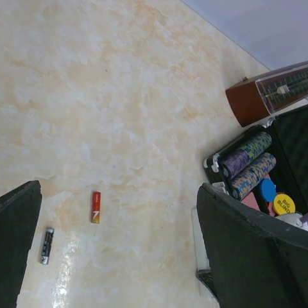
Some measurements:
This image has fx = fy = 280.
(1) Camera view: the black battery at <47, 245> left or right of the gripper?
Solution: Going by the photo, left.
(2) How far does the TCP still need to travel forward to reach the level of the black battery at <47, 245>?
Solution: About 0.052 m along the axis.
